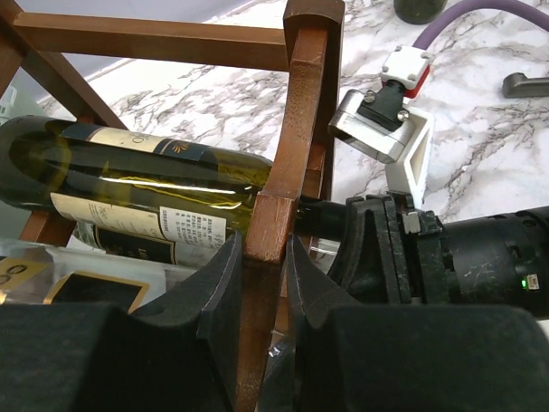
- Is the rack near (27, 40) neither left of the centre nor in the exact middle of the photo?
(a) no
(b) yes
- a
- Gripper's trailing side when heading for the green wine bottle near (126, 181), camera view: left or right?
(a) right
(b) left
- a
